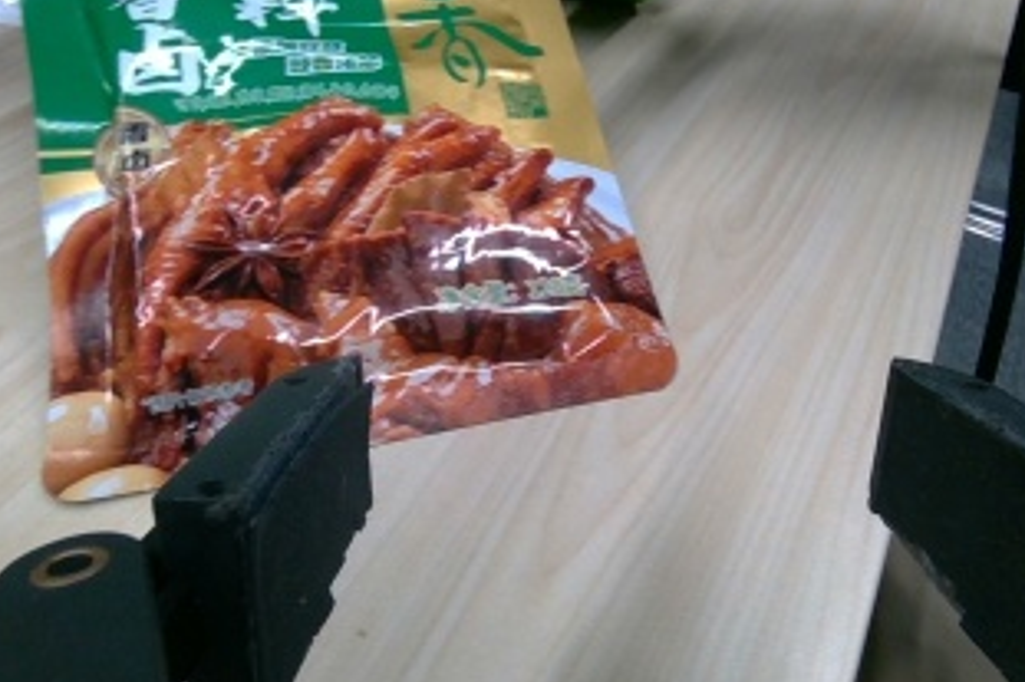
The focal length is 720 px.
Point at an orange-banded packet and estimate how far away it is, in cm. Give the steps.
Position in the image: (331, 189)
Edge pixels: (46, 231), (625, 204)
Size in pixels = sqrt((625 - 46)**2 + (231 - 204)**2) = 580 px
Physical size ~ 15.8 cm
Depth = focal length * physical size / size in pixels = 720 * 15.8 / 580 = 19.6 cm
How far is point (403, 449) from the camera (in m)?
0.182
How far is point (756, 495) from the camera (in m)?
0.179
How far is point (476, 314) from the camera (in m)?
0.195
